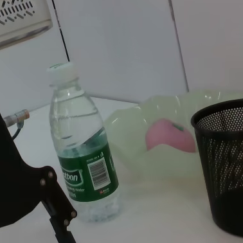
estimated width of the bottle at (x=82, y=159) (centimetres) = 6.0
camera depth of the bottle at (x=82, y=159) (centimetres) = 41.9
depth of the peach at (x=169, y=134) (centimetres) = 51.5
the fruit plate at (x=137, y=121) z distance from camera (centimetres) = 60.9
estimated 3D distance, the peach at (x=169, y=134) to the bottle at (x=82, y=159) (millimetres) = 153
